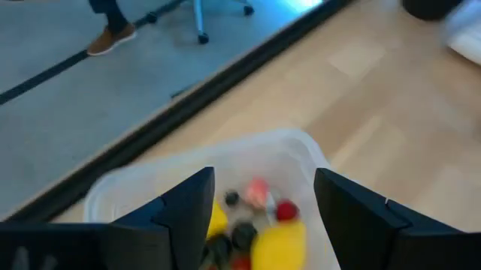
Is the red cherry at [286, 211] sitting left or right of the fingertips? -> Right, I think.
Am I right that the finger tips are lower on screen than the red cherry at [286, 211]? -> No.
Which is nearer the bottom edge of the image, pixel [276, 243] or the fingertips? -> Pixel [276, 243] is nearer the bottom of the image than the fingertips.
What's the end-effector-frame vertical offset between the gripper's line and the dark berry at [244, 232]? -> Go 97mm down.
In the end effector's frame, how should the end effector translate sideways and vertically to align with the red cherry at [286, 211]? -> It's 33mm right and 95mm down.
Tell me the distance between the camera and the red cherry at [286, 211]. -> 240mm, roughly.
